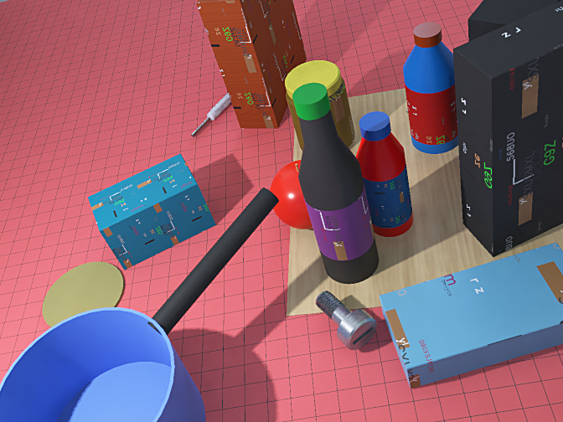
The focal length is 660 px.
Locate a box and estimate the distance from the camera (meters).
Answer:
(489, 314), 0.601 meters

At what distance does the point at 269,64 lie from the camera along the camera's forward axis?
87.8cm

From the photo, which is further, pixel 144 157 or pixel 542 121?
pixel 144 157

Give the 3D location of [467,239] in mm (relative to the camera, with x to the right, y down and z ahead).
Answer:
(200, 30, 711)

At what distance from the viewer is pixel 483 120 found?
0.572 meters

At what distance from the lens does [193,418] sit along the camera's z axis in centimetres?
60.3

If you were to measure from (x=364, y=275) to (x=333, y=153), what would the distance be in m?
0.166

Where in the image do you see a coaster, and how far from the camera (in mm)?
(83,291), 786 mm

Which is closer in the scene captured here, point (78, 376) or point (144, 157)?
point (78, 376)

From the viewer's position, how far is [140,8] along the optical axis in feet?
4.178

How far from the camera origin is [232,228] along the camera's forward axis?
25.26 inches

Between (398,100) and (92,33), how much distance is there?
2.124 feet

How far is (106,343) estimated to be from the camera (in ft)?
2.204

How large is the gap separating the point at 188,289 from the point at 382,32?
587 millimetres

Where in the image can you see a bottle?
(333, 191)

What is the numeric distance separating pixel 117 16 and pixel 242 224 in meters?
0.792

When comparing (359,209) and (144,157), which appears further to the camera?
(144,157)

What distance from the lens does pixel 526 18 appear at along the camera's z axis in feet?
1.879

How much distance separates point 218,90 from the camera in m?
1.020

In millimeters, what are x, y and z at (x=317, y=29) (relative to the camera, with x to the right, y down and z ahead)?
(59, -294, 1073)
